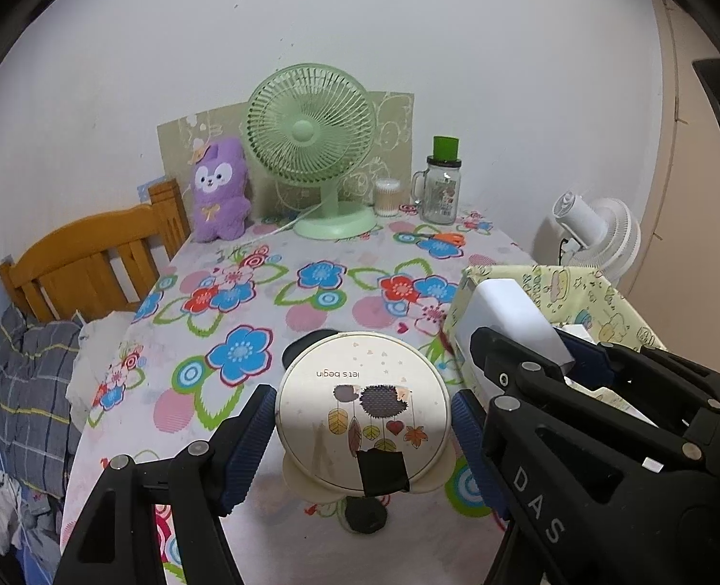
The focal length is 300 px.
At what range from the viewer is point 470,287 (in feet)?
0.833

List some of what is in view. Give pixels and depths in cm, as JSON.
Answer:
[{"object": "round cream tin lid", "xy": [362, 410], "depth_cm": 11.3}]

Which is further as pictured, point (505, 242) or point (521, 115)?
point (521, 115)

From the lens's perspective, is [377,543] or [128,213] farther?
[128,213]

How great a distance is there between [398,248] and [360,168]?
0.861 feet

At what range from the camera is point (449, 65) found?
51.6cm

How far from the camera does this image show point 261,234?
588 mm

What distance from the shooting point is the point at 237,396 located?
0.893 feet

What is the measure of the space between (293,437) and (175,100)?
0.731 m

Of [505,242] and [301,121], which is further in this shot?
[505,242]

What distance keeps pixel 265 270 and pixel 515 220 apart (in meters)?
0.719

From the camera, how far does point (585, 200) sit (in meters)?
0.757

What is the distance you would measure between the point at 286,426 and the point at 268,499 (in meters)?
0.148

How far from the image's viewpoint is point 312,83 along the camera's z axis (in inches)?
14.11

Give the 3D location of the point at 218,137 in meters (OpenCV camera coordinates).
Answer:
(-0.318, -0.355, 0.548)

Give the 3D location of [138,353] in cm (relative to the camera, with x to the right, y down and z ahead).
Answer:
(-30.4, 7.7, 31.6)

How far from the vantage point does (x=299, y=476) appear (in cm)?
9.3

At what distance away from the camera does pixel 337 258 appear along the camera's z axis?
0.491 m
